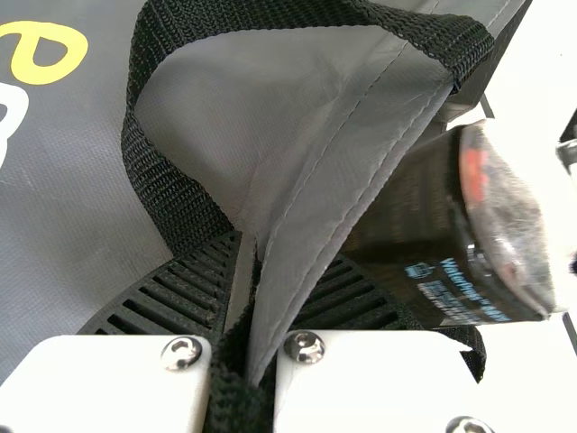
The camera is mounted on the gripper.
> What distance separates the point at (x=563, y=119) from the camera?
53.7 centimetres.
> What distance separates the point at (x=490, y=336) from the camera?
39.3 centimetres.
> What distance separates the point at (x=538, y=90) from the camera?
54.3 centimetres.
> What distance separates the point at (x=562, y=69) from the camera?
57.7 centimetres.
> What distance separates the point at (x=557, y=85) from the camera?
56.1 centimetres.
